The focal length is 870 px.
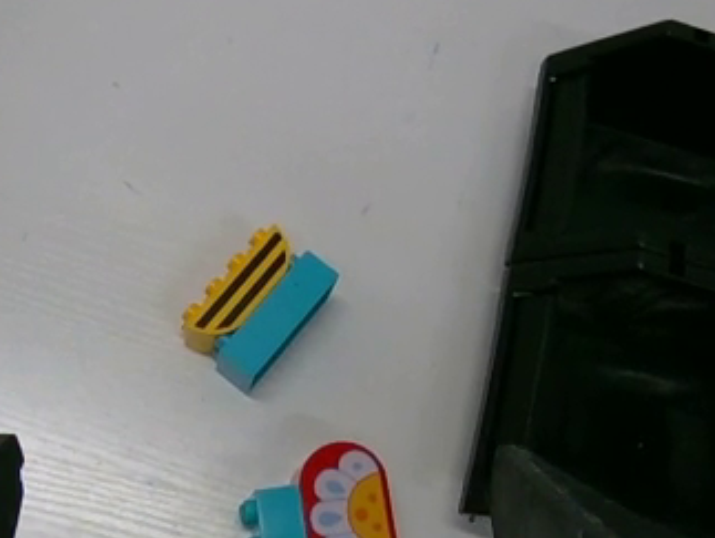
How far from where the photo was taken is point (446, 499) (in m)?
0.402

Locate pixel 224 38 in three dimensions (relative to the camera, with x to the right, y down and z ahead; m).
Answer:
(-0.070, -0.120, 0.466)

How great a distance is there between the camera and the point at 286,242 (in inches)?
15.65

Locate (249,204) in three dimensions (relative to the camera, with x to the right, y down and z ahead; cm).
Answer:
(-5.4, -3.1, 43.5)

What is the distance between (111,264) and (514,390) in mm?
196

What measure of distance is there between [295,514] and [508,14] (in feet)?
1.011

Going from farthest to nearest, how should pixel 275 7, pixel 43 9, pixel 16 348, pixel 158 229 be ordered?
pixel 275 7 → pixel 43 9 → pixel 158 229 → pixel 16 348

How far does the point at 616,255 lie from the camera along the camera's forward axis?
1.257ft

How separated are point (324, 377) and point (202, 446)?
0.066 m

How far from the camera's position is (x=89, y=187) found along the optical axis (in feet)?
1.380

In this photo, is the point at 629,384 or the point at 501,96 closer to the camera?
the point at 629,384

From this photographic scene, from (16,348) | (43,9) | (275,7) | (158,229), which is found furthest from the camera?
(275,7)

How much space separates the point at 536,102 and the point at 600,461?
0.598 feet

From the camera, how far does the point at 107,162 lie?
0.427m

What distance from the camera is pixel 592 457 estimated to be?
422 millimetres

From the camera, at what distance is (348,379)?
41.3 centimetres

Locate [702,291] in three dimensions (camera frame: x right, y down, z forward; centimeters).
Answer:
(14.6, 1.0, 38.1)

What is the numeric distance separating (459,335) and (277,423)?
3.98 inches

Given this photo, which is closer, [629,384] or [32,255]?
[32,255]

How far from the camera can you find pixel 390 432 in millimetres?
408

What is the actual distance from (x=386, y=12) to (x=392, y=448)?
239mm

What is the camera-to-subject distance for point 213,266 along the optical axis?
0.419 m
